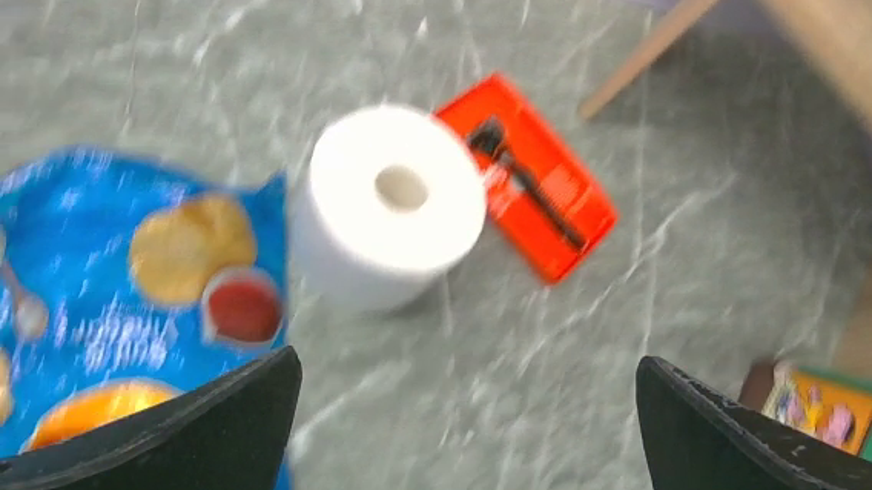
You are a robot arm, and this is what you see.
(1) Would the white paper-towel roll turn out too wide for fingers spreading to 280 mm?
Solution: no
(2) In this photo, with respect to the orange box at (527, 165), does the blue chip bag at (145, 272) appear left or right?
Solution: left
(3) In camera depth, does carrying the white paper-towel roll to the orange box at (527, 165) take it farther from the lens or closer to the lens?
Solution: farther
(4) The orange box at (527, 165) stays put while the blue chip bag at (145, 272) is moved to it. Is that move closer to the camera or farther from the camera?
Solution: farther
